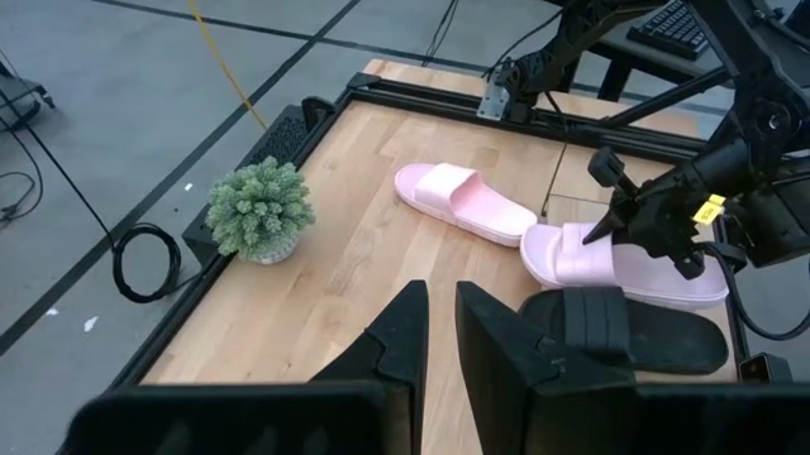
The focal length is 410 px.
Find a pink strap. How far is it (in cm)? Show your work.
Location: (584, 259)
Edges: (560, 254), (611, 254)
Size in pixels = 611 - 560 = 51 px
Physical size ≈ 6.3 cm
Depth = focal length * physical size / size in pixels = 410 * 6.3 / 51 = 50.6 cm
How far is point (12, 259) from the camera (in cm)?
167.4
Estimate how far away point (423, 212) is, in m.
0.70
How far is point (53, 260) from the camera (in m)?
1.67
